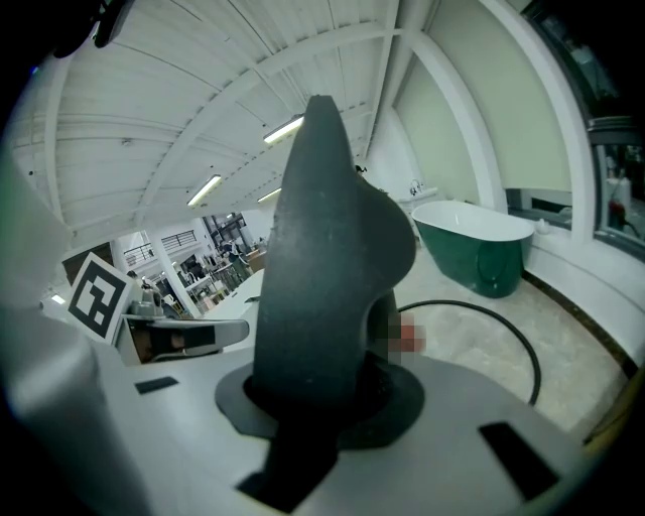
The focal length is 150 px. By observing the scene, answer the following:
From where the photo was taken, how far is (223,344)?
0.428 ft

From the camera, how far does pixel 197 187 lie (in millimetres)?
2805

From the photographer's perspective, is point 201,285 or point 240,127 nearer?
point 240,127

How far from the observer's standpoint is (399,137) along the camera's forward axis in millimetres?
2210

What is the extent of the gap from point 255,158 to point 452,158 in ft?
12.399

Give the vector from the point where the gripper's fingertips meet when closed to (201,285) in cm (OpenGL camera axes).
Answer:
(-352.7, -67.6, -355.1)

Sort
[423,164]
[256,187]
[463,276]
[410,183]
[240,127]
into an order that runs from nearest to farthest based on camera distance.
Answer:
[463,276] → [240,127] → [423,164] → [410,183] → [256,187]

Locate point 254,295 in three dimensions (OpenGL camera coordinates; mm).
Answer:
(-642, -328, -1319)

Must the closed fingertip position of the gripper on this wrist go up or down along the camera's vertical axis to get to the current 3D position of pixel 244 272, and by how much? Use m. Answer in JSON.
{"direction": "down", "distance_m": 0.356}

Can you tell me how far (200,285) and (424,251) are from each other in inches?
209.77

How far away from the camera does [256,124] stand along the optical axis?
6.318ft

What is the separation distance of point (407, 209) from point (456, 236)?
1506 millimetres

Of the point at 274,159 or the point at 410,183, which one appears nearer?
the point at 410,183

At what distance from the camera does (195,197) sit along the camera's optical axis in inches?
104.08

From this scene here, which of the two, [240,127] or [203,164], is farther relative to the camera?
[203,164]

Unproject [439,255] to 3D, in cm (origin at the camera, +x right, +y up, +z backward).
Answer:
(111.9, 4.8, -126.2)

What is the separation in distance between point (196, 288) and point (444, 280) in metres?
5.300

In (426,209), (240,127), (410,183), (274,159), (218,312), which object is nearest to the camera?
(218,312)

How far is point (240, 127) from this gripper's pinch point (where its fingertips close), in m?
3.124

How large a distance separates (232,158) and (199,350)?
12.349 ft

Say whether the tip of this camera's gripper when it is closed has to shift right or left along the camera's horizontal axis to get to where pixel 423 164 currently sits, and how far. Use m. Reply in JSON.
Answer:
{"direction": "right", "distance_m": 1.734}

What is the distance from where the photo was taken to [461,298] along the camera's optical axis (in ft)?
3.198

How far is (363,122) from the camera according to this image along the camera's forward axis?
3.042 metres

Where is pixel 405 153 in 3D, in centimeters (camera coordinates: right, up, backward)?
(153.8, 201.1, -231.7)

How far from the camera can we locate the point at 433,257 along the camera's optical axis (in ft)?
4.543

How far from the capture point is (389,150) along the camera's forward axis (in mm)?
2944

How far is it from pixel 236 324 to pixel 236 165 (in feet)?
13.254
